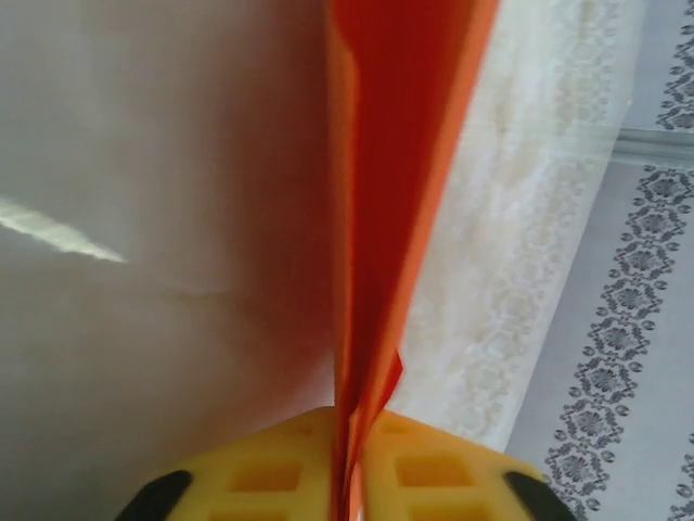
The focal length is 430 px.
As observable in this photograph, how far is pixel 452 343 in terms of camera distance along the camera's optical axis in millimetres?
208

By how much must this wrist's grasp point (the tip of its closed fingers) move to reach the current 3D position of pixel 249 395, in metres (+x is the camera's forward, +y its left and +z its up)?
(-0.005, 0.021, 0.008)

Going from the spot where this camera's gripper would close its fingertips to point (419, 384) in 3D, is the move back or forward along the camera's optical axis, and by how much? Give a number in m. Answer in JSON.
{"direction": "forward", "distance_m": 0.090}

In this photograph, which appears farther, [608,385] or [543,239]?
[608,385]

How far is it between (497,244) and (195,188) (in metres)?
0.186

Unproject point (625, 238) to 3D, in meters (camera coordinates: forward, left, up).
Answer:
(0.613, -0.403, 0.039)

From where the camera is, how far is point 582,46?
0.823 feet

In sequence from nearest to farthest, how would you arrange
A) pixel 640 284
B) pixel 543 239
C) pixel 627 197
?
pixel 543 239 → pixel 640 284 → pixel 627 197

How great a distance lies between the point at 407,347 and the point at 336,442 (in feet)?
0.293

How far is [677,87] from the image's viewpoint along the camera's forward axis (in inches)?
21.64

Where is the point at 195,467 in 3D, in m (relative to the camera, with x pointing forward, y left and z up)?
(0.065, 0.023, -0.031)

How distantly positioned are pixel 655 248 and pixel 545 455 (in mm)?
326

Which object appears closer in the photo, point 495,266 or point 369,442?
point 369,442

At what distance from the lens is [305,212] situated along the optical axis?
0.282 ft

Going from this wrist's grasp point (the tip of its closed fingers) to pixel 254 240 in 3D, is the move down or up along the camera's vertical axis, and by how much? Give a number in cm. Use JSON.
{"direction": "up", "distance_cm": 4.0}

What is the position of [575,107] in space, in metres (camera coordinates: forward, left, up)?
(0.284, -0.153, 0.106)

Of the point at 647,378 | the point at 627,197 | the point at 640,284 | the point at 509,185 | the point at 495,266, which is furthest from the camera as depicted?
the point at 627,197

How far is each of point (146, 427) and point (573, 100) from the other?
0.993 ft

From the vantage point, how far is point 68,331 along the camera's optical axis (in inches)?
2.16

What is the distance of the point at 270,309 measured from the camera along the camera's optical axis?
3.39 inches

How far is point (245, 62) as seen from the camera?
0.065 meters

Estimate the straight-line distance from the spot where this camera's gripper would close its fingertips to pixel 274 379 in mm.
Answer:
20

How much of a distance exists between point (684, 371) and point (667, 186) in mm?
270

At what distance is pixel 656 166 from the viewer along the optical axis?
25.02 inches

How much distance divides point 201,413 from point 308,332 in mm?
30

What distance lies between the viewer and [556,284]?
0.498 meters

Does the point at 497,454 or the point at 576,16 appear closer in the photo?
the point at 497,454
